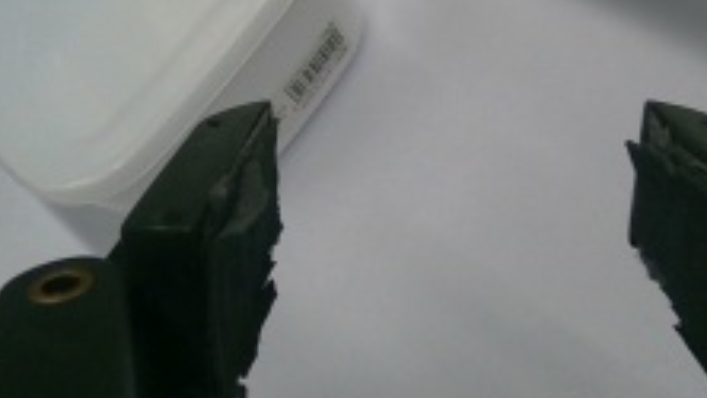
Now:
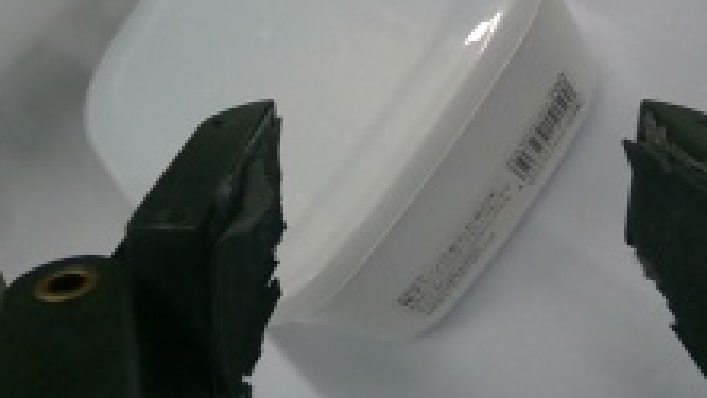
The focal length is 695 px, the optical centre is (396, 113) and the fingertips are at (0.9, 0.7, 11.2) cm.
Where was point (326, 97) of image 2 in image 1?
[136, 26]
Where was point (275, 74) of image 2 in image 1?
[93, 4]
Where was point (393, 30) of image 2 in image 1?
out of view
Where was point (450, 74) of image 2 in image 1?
[241, 15]
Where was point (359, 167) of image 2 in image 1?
[160, 84]
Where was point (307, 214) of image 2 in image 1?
[112, 124]
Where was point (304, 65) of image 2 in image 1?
out of view
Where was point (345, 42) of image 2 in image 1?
out of view
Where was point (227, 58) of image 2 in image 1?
out of view
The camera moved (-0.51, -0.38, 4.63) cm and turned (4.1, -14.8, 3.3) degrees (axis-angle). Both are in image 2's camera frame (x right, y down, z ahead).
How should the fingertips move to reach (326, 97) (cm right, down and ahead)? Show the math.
In image 1: (136, 26)
Lens distortion: small
Without the rotation = (136, 26) rotated by (-4.1, 14.8, -3.3) degrees = (325, 89)
Disparity in y = 89 − 97 = -8 px, too small to triangulate
Depth ≈ 15.6 cm
Right of the camera = (x − centre x) × depth / focal length = (326 − 396) × 15.6 / 695 = -1.6 cm
Down from the camera = (y − centre y) × depth / focal length = (97 − 113) × 15.6 / 695 = -0.4 cm
From the fingertips = (right, down, depth) − fingertips = (-1.6, -0.4, 15.6) − (0.9, 0.7, 11.2) = (-2.5, -1.1, 4.4) cm
Would closing now pinch that exact spot? no
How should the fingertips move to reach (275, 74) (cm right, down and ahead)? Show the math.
In image 1: (93, 4)
Lens distortion: small, but the parallax is too slight for a reliable depth
Depth ≈ 16.8 cm
Right of the camera = (x − centre x) × depth / focal length = (275 − 396) × 16.8 / 695 = -2.9 cm
Down from the camera = (y − centre y) × depth / focal length = (74 − 113) × 16.8 / 695 = -0.9 cm
From the fingertips = (right, down, depth) − fingertips = (-2.9, -0.9, 16.8) − (0.9, 0.7, 11.2) = (-3.8, -1.6, 5.6) cm
Would closing now pinch that exact spot? no
